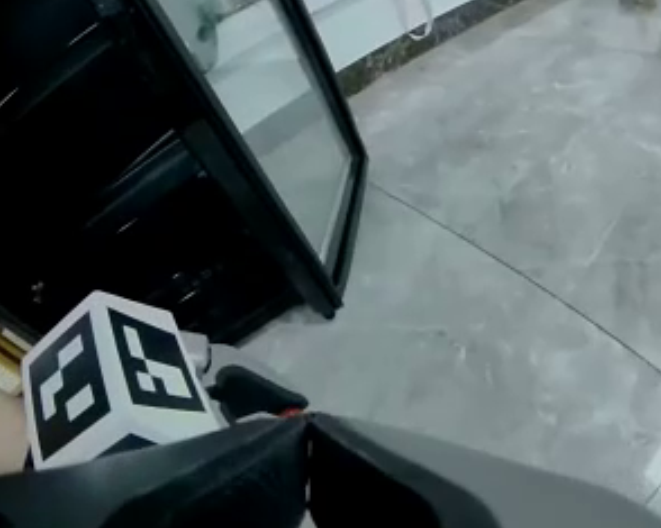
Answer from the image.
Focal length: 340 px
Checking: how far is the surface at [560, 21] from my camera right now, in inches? 37.3 inches
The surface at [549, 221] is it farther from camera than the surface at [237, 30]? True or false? true
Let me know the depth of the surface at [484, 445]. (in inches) 13.5 inches
